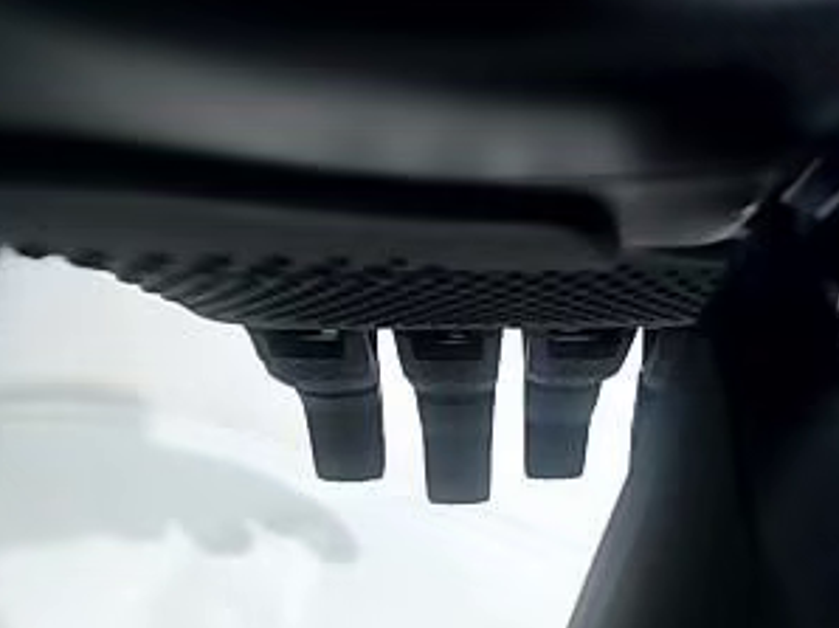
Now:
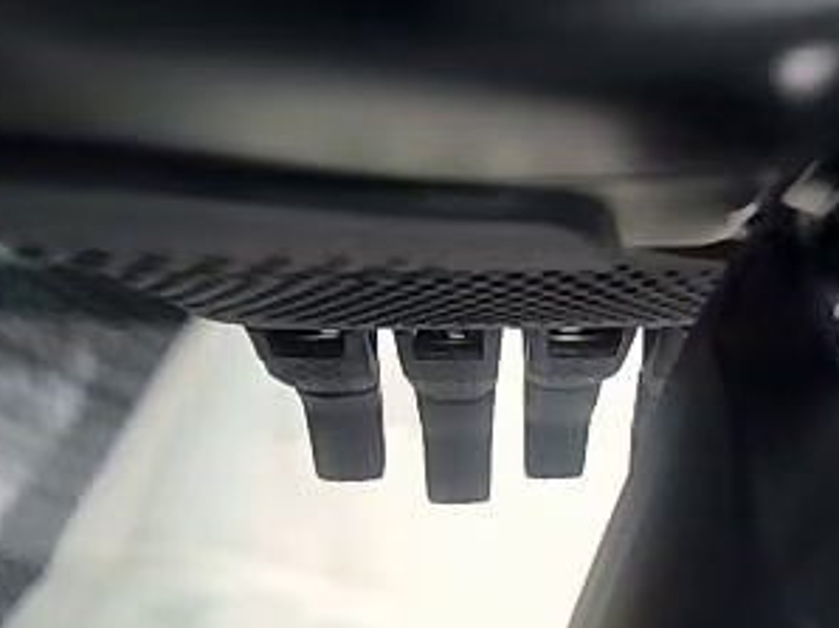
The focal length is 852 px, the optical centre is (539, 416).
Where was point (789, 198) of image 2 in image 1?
on the gripper
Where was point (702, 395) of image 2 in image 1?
on the gripper
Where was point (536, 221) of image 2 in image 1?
on the gripper
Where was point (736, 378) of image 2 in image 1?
on the gripper
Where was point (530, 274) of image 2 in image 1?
on the gripper
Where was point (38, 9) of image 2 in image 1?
on the gripper
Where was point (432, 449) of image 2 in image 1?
on the gripper
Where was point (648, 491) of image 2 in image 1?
on the gripper
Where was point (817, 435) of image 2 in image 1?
on the gripper
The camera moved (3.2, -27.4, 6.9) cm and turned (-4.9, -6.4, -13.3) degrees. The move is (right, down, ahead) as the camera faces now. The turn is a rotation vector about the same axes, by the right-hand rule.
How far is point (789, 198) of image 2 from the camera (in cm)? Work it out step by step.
Same point in image 1: it moves with the camera, so can't triangulate
Depth by eye ≈ 6.6 cm
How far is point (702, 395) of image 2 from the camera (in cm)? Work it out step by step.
Same point in image 1: it moves with the camera, so can't triangulate
Depth by eye ≈ 7.1 cm
